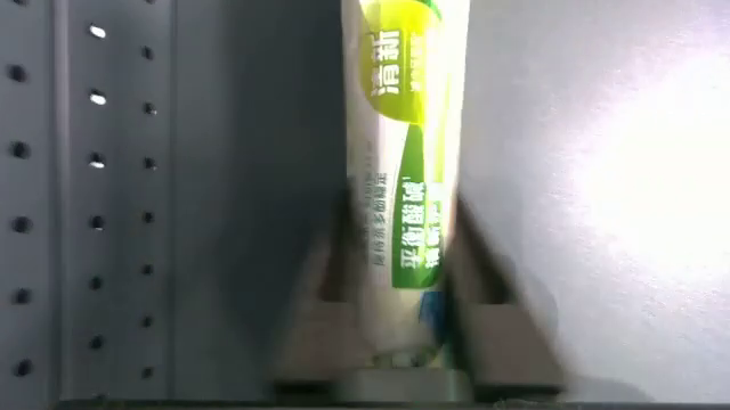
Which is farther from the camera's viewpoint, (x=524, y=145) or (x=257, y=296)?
(x=257, y=296)

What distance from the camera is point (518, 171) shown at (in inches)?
5.08

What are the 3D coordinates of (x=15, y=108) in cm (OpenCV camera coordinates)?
(-11.3, -3.2, 11.9)

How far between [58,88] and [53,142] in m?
0.019

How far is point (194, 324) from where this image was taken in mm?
164

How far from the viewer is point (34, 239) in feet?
0.409

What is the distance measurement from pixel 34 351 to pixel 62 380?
16mm

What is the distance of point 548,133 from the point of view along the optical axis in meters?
0.126

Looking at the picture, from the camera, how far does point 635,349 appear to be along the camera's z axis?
4.84 inches

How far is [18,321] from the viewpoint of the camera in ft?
0.401

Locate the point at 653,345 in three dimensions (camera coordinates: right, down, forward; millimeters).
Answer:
(95, 45, 122)

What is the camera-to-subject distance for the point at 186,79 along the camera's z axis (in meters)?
0.158

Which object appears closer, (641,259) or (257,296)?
(641,259)

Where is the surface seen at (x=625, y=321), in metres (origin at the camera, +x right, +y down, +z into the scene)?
(0.087, 0.038, 0.123)

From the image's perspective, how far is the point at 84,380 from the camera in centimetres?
13.9

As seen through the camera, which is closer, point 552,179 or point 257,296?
point 552,179

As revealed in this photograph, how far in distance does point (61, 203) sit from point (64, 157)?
1.6 cm

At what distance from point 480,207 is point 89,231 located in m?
0.144

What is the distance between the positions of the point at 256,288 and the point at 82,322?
64mm

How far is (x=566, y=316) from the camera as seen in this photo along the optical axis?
12.7 cm
